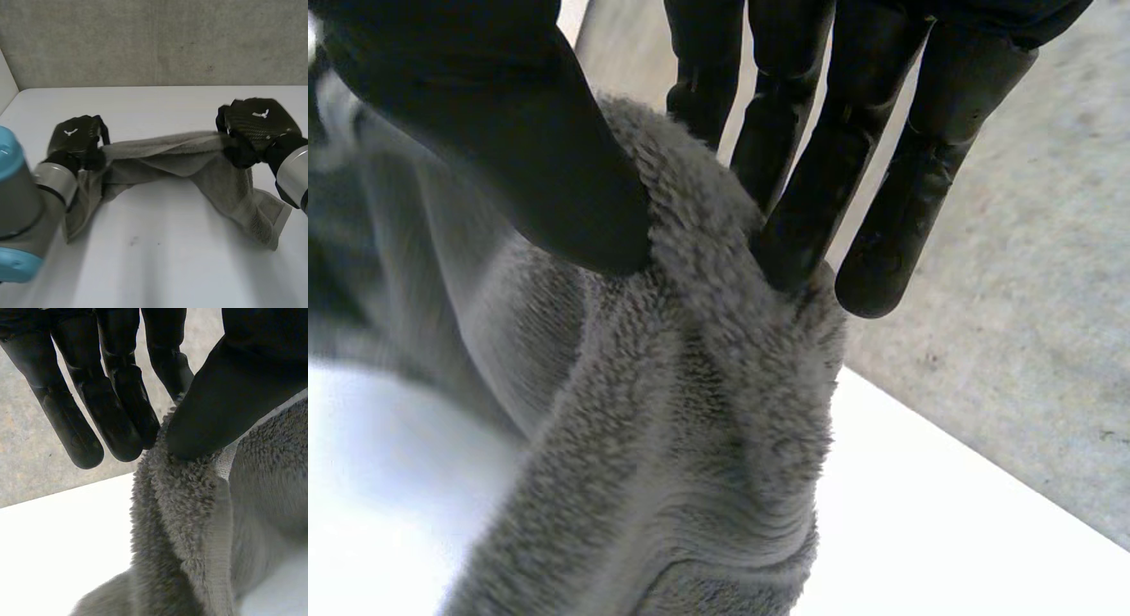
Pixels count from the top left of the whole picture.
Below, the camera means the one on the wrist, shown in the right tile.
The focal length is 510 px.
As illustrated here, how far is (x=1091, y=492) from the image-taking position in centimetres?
60.1

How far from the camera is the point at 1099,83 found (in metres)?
0.553

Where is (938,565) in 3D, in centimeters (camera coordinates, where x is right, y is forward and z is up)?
(21.4, 47.8, -25.0)

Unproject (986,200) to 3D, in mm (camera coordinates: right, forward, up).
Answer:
(336, 620, 127)

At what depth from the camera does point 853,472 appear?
544mm

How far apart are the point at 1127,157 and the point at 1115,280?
0.135 meters

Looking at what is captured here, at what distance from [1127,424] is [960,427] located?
176mm

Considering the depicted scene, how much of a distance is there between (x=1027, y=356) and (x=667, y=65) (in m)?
0.681

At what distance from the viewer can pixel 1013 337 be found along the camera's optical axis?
623mm

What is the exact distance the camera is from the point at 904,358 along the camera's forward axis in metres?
0.691

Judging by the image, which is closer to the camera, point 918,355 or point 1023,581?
point 1023,581

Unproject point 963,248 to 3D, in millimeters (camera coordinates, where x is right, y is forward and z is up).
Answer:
(316, 639, 71)

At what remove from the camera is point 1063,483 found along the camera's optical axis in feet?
2.011

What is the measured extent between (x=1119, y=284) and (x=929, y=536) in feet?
1.170

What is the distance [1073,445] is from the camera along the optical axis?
60.4cm

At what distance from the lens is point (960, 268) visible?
643 millimetres

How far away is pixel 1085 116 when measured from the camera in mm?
562

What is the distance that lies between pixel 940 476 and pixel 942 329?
18.8 centimetres

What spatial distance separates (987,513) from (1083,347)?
0.225 metres
